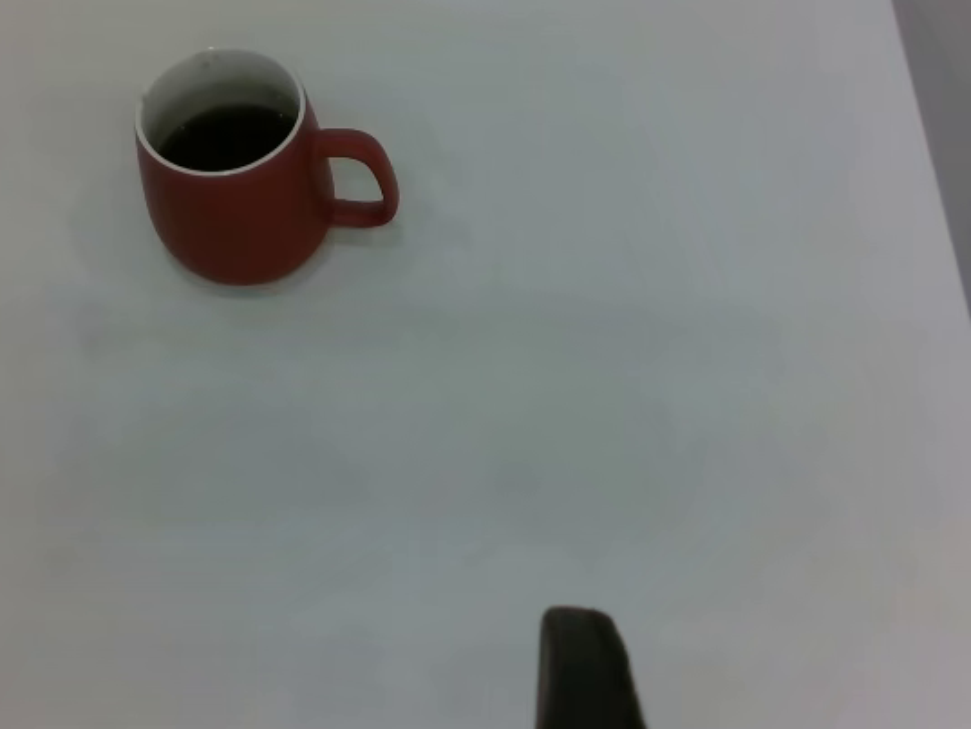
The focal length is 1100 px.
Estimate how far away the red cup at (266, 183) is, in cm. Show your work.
Actual span ≈ 11.4 cm
Edges: (199, 54), (306, 259)
Span in pixels = √((306 - 199)² + (259 - 54)²) = 231 px
Distance = focal length · actual span / span in pixels = 1100 · 11.4 / 231 = 54.3 cm
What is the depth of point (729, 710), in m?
0.467
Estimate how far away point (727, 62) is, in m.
0.645
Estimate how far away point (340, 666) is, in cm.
47.9
